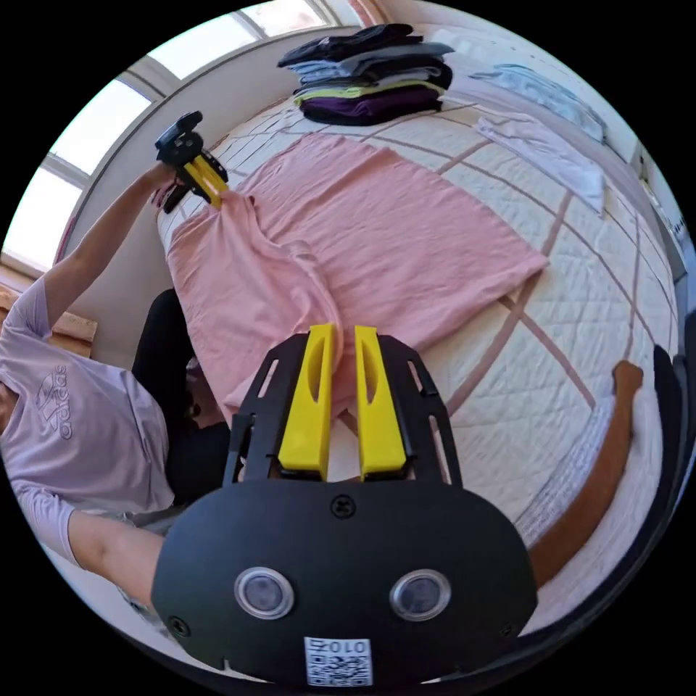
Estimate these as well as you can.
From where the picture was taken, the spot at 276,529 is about 4 centimeters away.
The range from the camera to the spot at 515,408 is 14 centimeters.
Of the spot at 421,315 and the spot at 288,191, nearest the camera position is the spot at 421,315.
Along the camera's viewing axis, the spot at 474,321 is 17 centimeters out.
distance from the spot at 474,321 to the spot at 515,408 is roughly 9 centimeters
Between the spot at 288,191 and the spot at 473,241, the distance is 28 centimeters.
